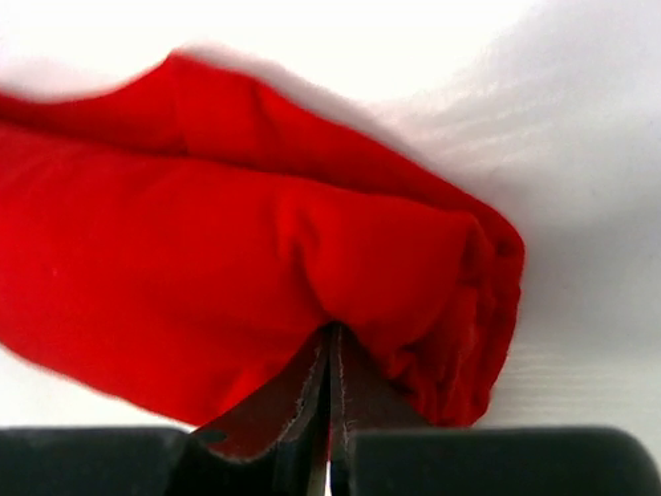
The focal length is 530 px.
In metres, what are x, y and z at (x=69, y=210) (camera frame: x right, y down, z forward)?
(-0.089, -0.013, 0.182)

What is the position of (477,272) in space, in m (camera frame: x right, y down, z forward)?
(0.039, 0.007, 0.138)

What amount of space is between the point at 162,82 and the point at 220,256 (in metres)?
0.06

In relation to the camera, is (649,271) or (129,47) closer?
(649,271)

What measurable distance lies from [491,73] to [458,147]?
0.02 meters

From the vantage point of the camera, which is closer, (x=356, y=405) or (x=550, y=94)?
(x=356, y=405)

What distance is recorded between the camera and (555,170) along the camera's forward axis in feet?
0.41

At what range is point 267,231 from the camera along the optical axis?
0.16 meters

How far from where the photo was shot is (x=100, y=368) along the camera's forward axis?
0.680ft

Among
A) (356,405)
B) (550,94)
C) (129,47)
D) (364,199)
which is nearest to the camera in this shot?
(356,405)

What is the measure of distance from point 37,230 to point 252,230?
0.284ft

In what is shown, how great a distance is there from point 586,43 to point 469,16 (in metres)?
0.03

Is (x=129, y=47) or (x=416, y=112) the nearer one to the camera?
(x=416, y=112)

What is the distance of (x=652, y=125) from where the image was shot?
4.45 inches

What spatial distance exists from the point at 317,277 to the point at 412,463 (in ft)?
0.38

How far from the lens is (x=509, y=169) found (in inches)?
5.18

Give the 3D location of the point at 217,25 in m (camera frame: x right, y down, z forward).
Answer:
(-0.032, -0.064, 0.154)

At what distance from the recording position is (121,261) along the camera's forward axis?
17.7 cm

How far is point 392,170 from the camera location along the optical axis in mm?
144

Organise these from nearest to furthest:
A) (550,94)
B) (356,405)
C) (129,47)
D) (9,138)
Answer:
(356,405), (550,94), (129,47), (9,138)

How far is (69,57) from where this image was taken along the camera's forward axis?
0.19m

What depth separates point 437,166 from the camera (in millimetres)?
140

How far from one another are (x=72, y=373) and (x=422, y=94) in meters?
0.18
